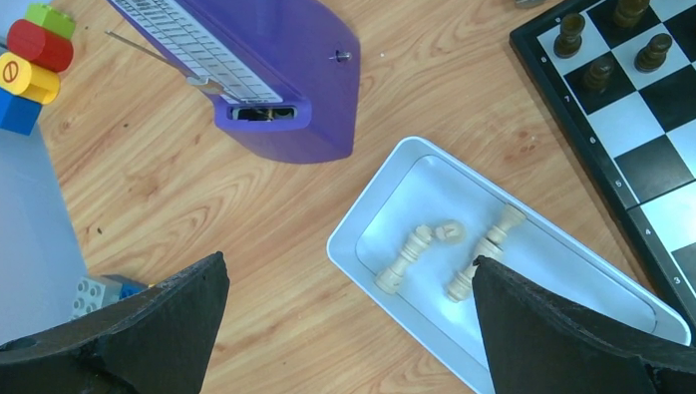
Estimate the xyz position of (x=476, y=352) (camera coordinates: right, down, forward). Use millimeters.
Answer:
(89, 109, 295)

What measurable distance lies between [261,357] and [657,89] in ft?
1.12

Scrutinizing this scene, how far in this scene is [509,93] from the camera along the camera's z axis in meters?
0.31

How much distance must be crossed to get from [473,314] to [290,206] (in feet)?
0.55

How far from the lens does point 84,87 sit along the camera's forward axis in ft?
1.55

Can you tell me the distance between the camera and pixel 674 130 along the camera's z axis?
0.843 feet

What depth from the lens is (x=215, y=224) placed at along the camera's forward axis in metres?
0.39

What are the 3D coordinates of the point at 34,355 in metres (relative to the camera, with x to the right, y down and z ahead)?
(-0.048, 0.024, 0.065)

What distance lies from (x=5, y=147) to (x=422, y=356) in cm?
50.8

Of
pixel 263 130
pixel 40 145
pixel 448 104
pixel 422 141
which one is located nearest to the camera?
pixel 422 141

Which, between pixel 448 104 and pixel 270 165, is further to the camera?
pixel 270 165

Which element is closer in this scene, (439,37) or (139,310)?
(139,310)

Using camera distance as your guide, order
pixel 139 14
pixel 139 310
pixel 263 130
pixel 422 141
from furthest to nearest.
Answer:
pixel 263 130, pixel 422 141, pixel 139 14, pixel 139 310

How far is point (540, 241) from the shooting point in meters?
0.29

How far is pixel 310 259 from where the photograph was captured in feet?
1.15

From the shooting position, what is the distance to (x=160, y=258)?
40.6 centimetres

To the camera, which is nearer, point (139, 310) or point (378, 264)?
point (139, 310)

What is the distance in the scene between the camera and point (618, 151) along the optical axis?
0.27 m

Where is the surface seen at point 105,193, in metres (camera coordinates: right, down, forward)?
(-0.247, -0.004, 0.441)

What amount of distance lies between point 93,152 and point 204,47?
0.949 ft

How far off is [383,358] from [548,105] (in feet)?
0.70

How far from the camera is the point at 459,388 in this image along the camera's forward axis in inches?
11.63

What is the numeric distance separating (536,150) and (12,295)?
48.0cm
